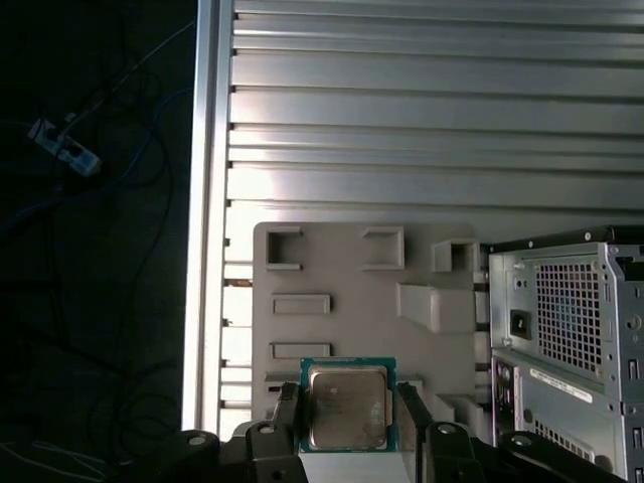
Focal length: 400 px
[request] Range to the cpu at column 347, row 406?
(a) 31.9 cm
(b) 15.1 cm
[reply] b
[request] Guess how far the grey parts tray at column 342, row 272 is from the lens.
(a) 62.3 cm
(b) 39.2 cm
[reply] b
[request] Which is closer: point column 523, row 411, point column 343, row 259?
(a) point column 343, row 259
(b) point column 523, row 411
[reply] b
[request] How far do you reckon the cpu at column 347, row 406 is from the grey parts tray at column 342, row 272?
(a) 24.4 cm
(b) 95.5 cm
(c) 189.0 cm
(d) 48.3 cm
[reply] a
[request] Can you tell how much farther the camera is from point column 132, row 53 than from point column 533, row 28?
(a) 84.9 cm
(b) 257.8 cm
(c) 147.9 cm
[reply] a
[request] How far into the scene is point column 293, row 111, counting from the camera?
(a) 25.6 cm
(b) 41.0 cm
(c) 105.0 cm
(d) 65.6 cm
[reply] b
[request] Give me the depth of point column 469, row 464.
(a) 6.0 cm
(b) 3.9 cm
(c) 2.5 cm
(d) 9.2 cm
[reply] d
